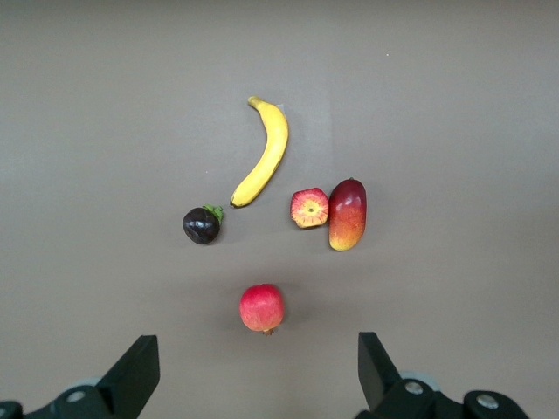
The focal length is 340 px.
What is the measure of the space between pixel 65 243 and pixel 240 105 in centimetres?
40.2

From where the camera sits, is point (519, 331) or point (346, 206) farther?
point (519, 331)

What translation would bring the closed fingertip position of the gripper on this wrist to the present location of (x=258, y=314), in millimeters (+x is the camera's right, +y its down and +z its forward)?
(-28, 106, 396)

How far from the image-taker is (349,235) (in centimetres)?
55.8

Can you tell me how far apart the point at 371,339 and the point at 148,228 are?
54.5cm

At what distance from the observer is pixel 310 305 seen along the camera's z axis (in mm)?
621

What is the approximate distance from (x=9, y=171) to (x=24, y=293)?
22.3cm

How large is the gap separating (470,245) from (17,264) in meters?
0.825

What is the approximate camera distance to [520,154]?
597 millimetres

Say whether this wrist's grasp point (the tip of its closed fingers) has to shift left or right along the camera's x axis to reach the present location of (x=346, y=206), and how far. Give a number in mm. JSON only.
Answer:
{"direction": "right", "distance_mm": 114}

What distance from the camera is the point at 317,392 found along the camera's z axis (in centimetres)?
63.5

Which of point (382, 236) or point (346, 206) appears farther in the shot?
point (382, 236)

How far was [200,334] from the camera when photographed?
0.625m

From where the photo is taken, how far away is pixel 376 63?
23.00 inches

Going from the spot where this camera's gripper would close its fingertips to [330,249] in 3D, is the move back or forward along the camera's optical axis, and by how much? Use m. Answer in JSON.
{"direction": "forward", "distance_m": 0.448}

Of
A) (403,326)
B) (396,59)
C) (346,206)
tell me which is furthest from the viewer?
(403,326)

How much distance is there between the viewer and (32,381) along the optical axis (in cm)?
63.1

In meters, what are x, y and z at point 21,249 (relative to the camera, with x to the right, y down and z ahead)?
(-0.474, 0.065, 0.609)

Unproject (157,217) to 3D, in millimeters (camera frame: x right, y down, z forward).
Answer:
(-223, 8, 606)

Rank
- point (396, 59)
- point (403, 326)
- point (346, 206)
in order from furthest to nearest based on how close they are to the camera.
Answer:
point (403, 326)
point (396, 59)
point (346, 206)

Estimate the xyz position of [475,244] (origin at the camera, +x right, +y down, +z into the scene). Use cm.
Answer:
(35.1, 5.7, 61.0)

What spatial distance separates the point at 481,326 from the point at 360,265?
0.843 feet

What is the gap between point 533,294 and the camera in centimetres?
61.8

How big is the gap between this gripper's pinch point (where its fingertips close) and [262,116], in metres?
0.465

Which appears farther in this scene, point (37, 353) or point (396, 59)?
point (37, 353)

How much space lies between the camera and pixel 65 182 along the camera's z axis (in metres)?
0.599

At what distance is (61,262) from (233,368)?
1.218 feet
